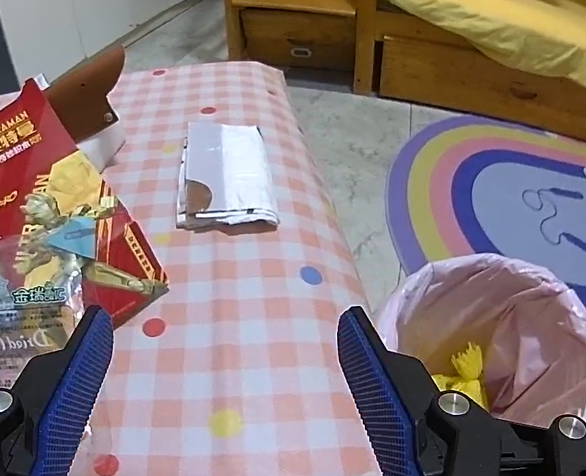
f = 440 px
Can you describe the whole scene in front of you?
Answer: I see a table covered with a pink and white checked cloth with coloured dots, holding a folded white item and some red and clear packaging on the left. To the right is a bin with a pink liner and something yellow inside. Behind them are a rug with curved coloured bands and wooden furniture with drawers.
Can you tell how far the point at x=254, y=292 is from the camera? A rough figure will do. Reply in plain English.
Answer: Close to 0.25 metres.
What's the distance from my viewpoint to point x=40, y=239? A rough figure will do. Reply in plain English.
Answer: Estimated at 0.22 metres.
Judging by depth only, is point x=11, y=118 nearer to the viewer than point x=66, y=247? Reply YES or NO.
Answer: NO.
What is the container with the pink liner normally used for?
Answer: It is normally used for collecting rubbish.
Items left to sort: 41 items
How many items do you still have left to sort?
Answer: I have 41 items left to sort.
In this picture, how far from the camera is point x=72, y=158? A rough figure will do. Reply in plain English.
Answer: The camera is 0.26 metres from point x=72, y=158.
